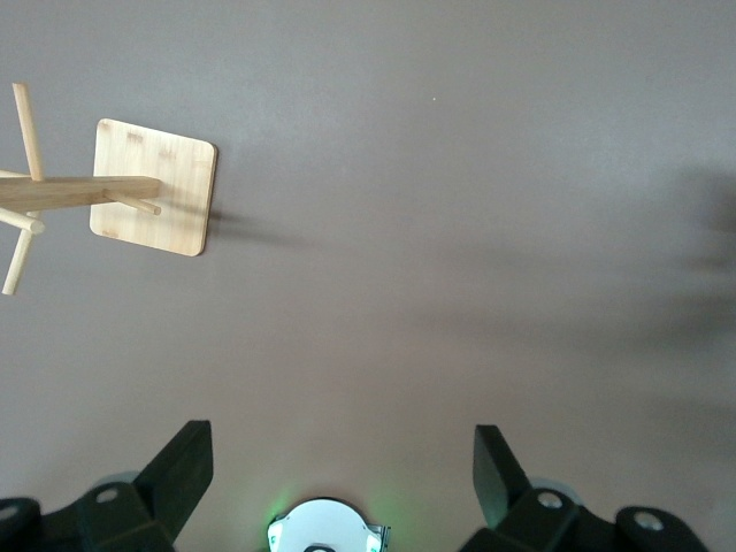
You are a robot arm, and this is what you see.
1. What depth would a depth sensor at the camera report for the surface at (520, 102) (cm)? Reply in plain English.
The depth of the surface at (520, 102) is 58.4 cm.
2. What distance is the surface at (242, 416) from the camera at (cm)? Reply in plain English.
From the lens, the surface at (242, 416) is about 69.9 cm away.
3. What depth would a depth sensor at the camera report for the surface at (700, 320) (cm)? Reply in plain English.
The surface at (700, 320) has a depth from the camera of 64.2 cm.
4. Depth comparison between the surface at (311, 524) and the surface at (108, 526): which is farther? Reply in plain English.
Of the pair the surface at (311, 524) and the surface at (108, 526), the one farther out is the surface at (311, 524).
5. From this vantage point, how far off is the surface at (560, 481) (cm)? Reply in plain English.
The surface at (560, 481) lies at roughly 70.8 cm from the camera.
